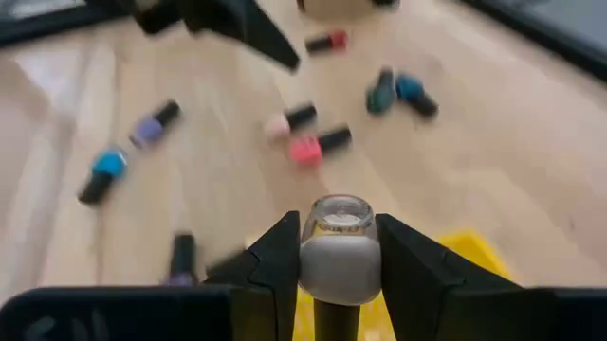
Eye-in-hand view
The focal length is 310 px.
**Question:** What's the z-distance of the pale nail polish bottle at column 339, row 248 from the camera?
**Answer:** 85 millimetres

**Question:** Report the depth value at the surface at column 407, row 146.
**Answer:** 280 millimetres

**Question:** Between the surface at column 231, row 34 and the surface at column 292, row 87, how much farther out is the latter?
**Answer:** 170 millimetres

